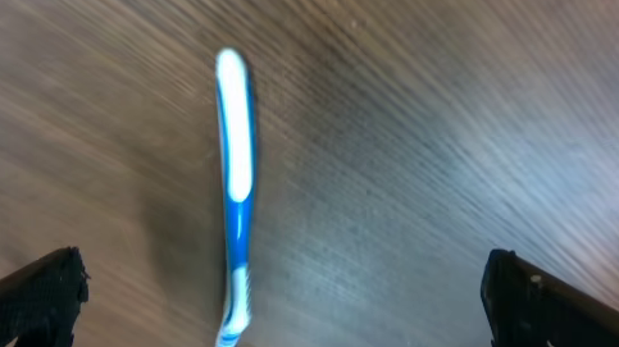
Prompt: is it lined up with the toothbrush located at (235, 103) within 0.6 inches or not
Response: nope

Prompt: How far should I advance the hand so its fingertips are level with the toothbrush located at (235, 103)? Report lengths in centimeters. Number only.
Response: 4.8

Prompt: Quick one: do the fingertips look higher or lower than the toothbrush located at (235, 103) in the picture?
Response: lower

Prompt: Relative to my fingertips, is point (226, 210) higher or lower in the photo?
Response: higher

